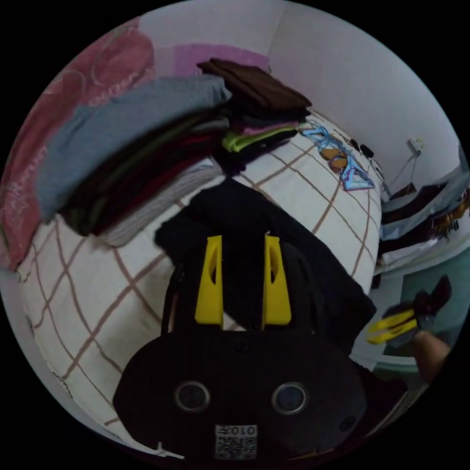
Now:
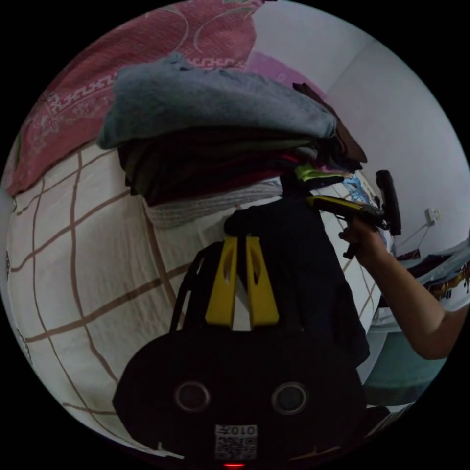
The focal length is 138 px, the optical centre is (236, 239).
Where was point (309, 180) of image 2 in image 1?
[245, 148]
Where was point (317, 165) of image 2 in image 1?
[239, 130]
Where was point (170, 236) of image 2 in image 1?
[128, 249]
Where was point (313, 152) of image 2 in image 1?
[221, 121]
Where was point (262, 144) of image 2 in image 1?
[136, 155]
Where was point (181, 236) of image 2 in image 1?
[136, 247]
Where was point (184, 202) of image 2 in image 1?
[123, 221]
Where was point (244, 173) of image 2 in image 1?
[153, 177]
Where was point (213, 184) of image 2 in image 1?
[131, 199]
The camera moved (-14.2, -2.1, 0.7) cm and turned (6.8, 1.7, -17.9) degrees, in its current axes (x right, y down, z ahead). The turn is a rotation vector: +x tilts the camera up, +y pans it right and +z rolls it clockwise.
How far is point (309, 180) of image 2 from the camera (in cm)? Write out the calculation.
In image 1: (245, 148)
Lens distortion: too large to triangulate
Depth: about 37.1 cm
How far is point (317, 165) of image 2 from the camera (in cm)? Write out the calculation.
In image 1: (239, 130)
Lens distortion: too large to triangulate
Depth: about 30.8 cm
